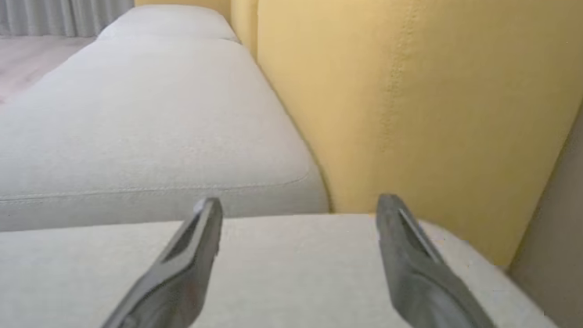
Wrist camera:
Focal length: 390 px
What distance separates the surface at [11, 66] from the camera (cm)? The camera is 225.8 cm from the surface at [11, 66].
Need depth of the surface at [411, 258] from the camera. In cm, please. I'd estimate 7.9 cm.
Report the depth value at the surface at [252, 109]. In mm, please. It's roughly 734 mm from the lens.
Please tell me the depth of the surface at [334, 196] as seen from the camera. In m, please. Maybe 0.584 m.
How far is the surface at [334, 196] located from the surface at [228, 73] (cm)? approx 50.9 cm
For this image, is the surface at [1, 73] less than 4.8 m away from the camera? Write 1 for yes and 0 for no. 1
